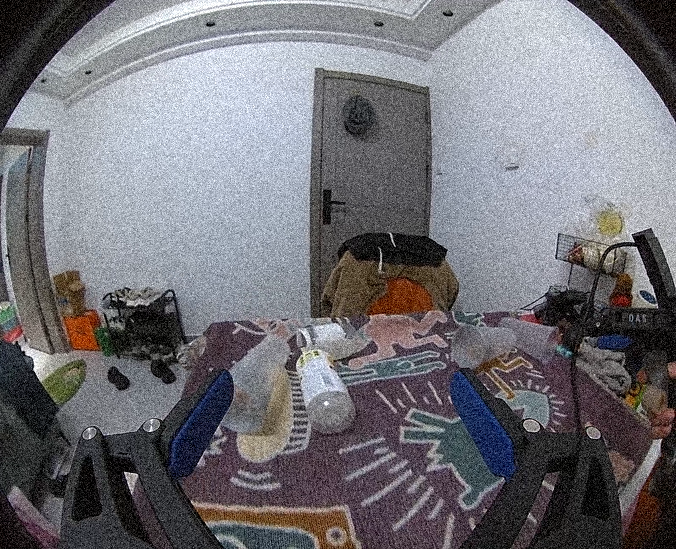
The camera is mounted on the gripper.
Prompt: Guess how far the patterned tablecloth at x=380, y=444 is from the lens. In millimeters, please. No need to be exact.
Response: 297

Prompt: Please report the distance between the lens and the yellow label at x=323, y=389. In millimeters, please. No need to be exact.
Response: 319

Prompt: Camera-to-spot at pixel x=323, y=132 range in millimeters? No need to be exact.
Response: 1511

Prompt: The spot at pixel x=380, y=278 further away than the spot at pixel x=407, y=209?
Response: no

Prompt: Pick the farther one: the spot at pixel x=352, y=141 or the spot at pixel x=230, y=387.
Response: spot at pixel x=352, y=141

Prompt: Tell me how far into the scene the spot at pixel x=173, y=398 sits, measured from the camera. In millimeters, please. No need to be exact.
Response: 1247

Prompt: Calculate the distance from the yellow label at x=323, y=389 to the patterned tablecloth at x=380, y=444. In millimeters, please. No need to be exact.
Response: 107

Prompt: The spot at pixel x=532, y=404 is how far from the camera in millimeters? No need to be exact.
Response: 327

